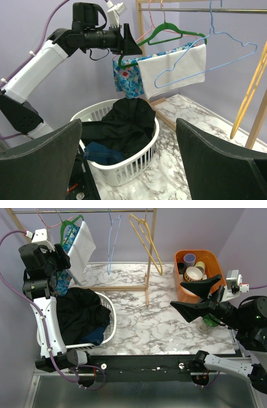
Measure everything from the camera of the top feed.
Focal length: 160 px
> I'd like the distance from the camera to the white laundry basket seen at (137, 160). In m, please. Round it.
It's 0.60 m away.
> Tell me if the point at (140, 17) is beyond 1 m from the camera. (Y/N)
N
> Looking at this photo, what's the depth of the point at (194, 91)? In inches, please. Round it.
41 in from the camera.
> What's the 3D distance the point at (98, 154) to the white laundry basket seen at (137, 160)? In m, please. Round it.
I get 0.15 m.
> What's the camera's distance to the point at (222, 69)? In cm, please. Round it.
Close to 81 cm.
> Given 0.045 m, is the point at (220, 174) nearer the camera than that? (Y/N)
N
